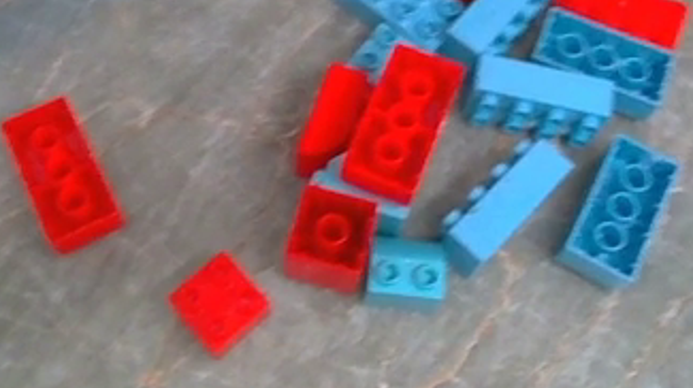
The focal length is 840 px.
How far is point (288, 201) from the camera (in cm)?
39.0
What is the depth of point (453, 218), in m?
0.36
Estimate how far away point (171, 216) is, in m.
0.38
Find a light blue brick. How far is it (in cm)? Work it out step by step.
Position in the image: (606, 248)
Edges: (587, 197), (656, 231)
Size in the image = sqrt((656 - 587)**2 + (231 - 197)**2) = 77 px
Real size ~ 3.3 cm
Distance = focal length * real size / size in the image = 840 * 3.3 / 77 = 36.0 cm
